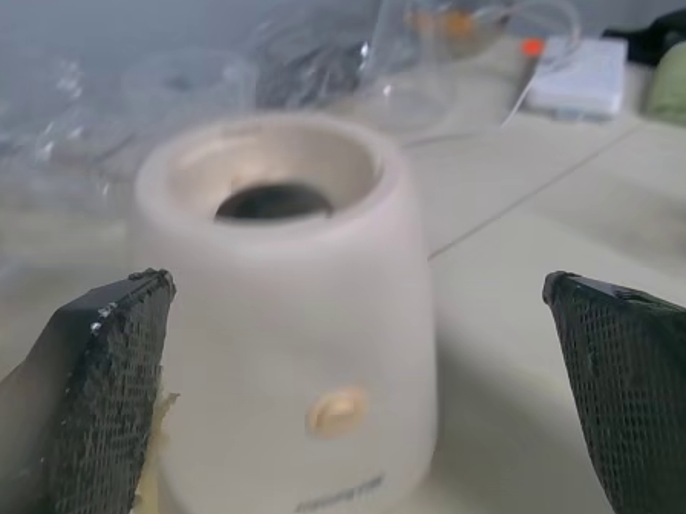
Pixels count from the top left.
Pixel <645, 488> is at a depth of 7.6 cm.
The 3D distance between pixel <303, 222> and pixel <336, 393> comes to 7.0 cm.
The camera sees pixel <303, 222> at a depth of 20.3 cm.
The camera sees pixel <525, 115> at a depth of 60.2 cm.
The photo places pixel <155, 257> at a depth of 20.7 cm.
The scene depth at pixel <363, 233> is 20.6 cm.
The 3D distance between pixel <363, 233> and pixel <525, 115> comes to 45.1 cm.
